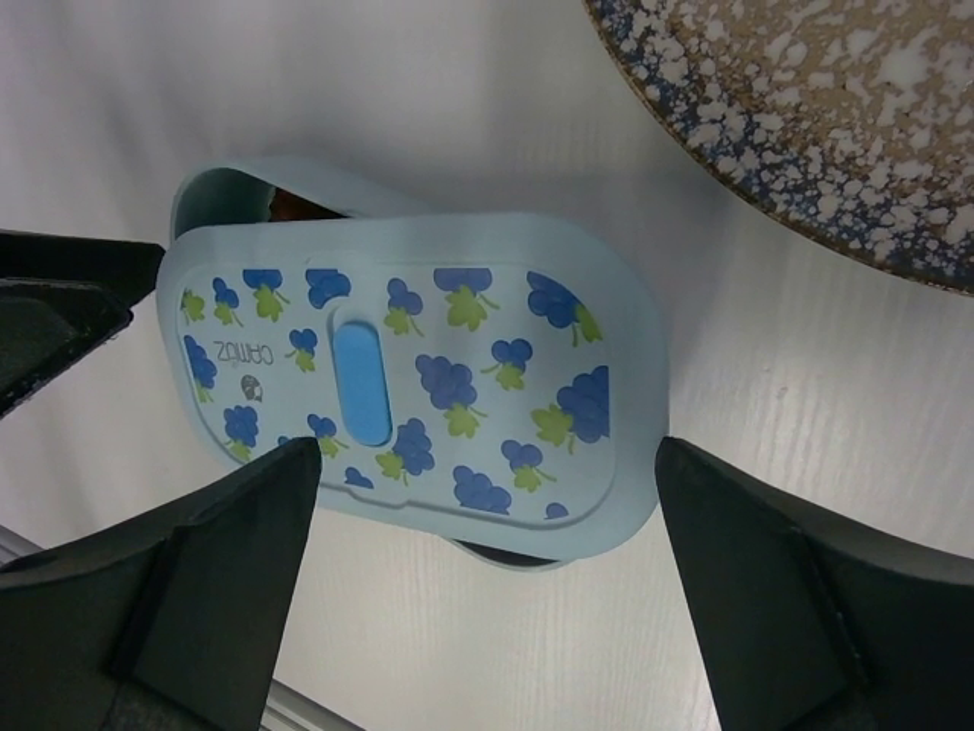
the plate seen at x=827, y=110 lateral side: Right
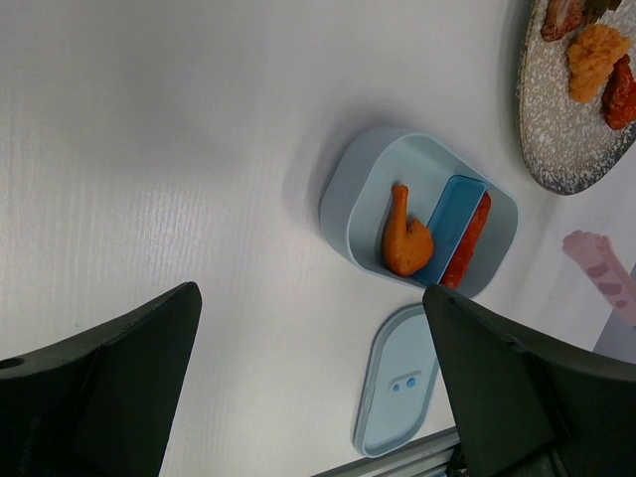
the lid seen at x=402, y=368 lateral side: Right
